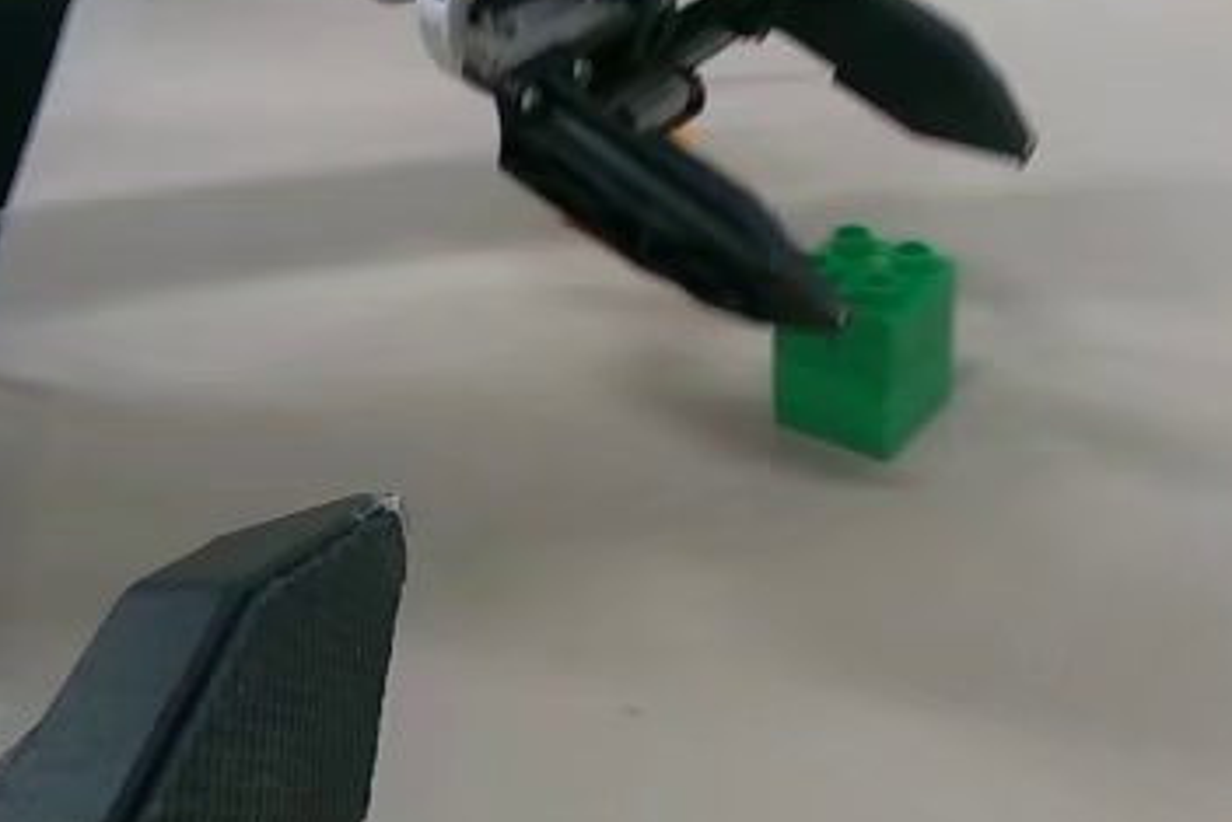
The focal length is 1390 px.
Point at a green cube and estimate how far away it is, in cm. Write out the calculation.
Position in the image: (873, 344)
Opposite edges: (833, 446), (908, 239)
Size in the image = sqrt((908 - 833)^2 + (446 - 239)^2) = 220 px
True size ≈ 4.8 cm
Distance = focal length * true size / size in the image = 1390 * 4.8 / 220 = 30.3 cm
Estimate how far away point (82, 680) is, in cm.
6.8
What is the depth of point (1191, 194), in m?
0.403
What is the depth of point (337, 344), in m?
0.345
